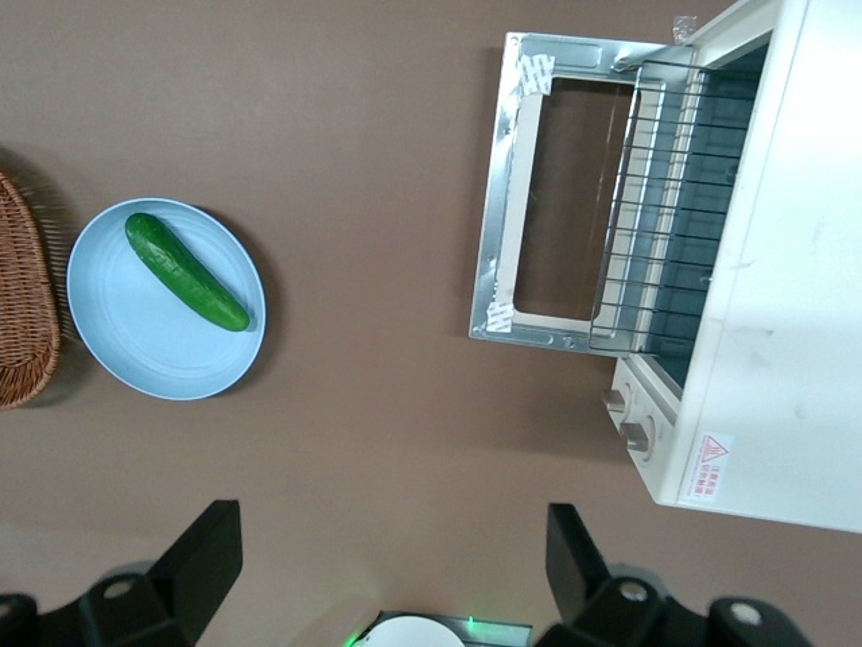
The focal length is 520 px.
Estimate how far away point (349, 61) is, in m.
0.515
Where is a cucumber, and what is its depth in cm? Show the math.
Position in the image: (163, 252)
Edge pixels: (129, 216), (235, 331)
Span in the image = sqrt((235 - 129)^2 + (331 - 216)^2) = 156 px
Actual span ≈ 15.9 cm
Depth = focal length * actual span / span in the image = 520 * 15.9 / 156 = 53.0 cm
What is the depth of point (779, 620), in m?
0.086
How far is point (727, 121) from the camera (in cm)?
46.0
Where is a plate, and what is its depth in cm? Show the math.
Position in the image: (142, 333)
Edge pixels: (90, 222), (241, 373)
Span in the image = sqrt((241 - 90)^2 + (373 - 222)^2) = 214 px
Actual span ≈ 22.6 cm
Depth = focal length * actual span / span in the image = 520 * 22.6 / 214 = 54.9 cm
